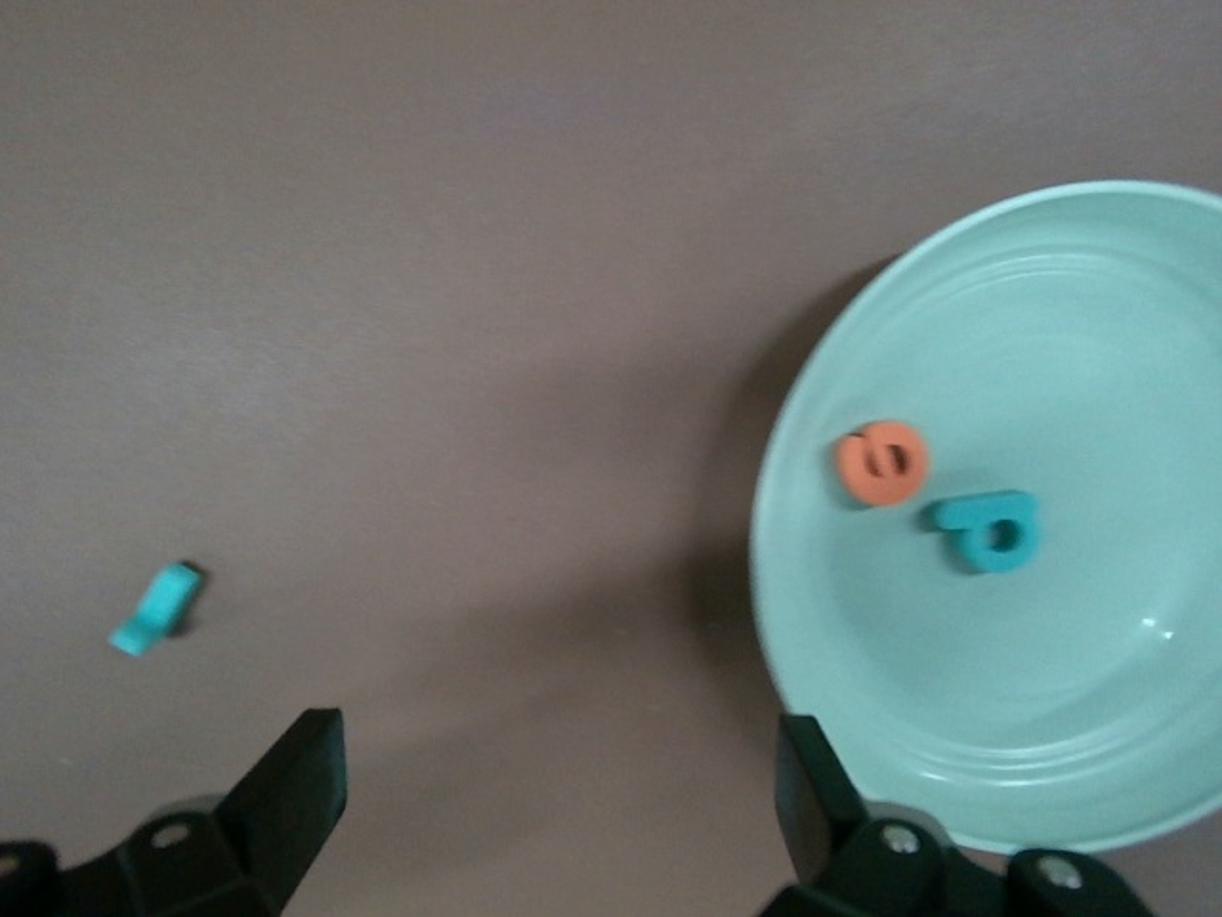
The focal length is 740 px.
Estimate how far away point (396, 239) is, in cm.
21.2
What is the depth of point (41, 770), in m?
0.227
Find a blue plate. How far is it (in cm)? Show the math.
Position in the image: (1033, 705)
Edges: (987, 211), (987, 849)
Size in pixels = 849 - 211 = 638 px
Actual size ≈ 18.8 cm
Depth = focal length × actual size / size in pixels = 740 × 18.8 / 638 = 21.8 cm
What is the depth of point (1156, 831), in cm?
22.6
